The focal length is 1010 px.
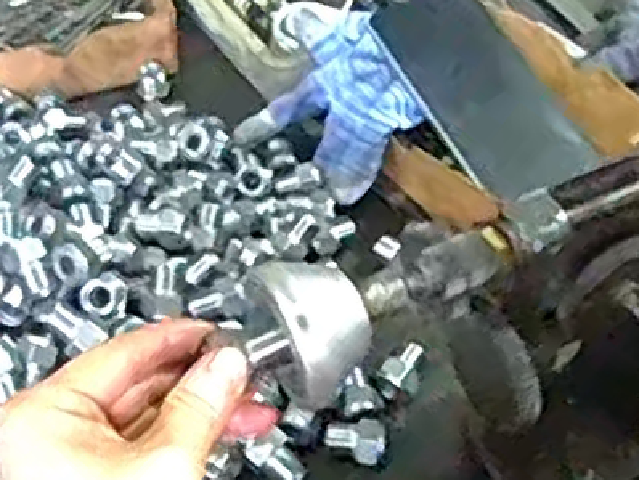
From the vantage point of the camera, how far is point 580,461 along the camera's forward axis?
50.4cm

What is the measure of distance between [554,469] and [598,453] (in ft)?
0.080

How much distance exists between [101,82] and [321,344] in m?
0.413

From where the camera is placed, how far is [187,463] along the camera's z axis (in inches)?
11.92

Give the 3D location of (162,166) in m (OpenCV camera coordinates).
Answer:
(-0.095, -0.045, 0.603)

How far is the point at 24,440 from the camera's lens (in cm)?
30.9

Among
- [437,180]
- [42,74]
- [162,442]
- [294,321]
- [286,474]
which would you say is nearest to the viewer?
[162,442]

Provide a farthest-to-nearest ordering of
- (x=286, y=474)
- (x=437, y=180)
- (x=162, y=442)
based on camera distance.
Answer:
(x=437, y=180) > (x=286, y=474) > (x=162, y=442)

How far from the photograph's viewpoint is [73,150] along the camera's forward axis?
0.586 meters

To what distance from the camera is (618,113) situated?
0.625 metres

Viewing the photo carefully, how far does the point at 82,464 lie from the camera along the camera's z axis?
0.302 metres

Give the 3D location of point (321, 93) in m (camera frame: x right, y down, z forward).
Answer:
(0.001, -0.090, 0.627)

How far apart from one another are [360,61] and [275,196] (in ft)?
0.327

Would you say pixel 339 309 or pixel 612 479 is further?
pixel 612 479

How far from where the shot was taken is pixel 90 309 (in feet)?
1.628

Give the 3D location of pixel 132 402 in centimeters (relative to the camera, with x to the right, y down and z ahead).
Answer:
(-6.5, 5.7, 34.7)

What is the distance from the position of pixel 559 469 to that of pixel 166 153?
0.287 m

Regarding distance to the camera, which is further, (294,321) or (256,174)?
(256,174)

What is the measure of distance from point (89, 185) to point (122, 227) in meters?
0.031

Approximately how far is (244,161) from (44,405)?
0.352m

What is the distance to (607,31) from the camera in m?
0.707

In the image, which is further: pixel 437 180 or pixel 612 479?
pixel 437 180

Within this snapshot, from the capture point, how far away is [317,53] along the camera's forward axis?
24.72 inches
